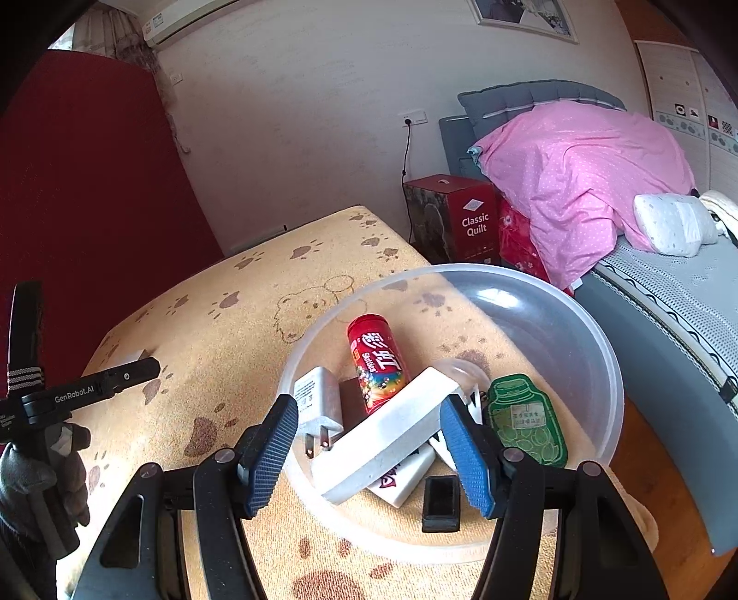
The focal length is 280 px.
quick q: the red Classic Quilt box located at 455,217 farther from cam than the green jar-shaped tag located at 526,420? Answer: Yes.
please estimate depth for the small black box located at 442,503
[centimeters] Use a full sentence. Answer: The estimated depth of the small black box located at 442,503 from the camera is 11.3 centimeters.
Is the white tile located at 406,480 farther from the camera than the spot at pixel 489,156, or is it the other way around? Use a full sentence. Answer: Given the white tile located at 406,480 and the spot at pixel 489,156, the farther one from the lens is the spot at pixel 489,156.
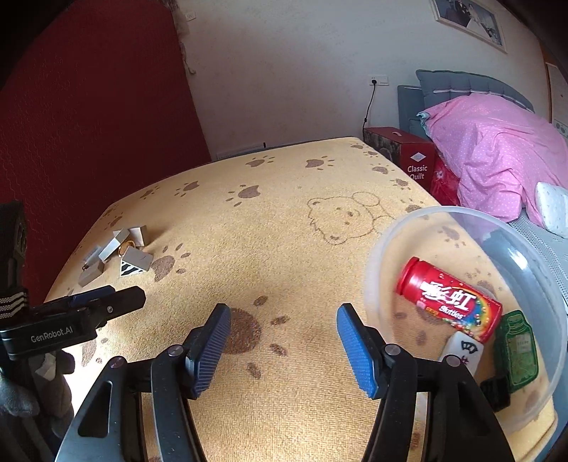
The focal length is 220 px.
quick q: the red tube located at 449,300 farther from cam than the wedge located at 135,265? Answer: No.
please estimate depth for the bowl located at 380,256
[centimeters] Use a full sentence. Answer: The estimated depth of the bowl located at 380,256 from the camera is 15.9 centimeters.
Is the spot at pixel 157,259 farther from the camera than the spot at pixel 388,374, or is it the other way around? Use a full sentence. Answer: Given the spot at pixel 157,259 and the spot at pixel 388,374, the farther one from the lens is the spot at pixel 157,259.
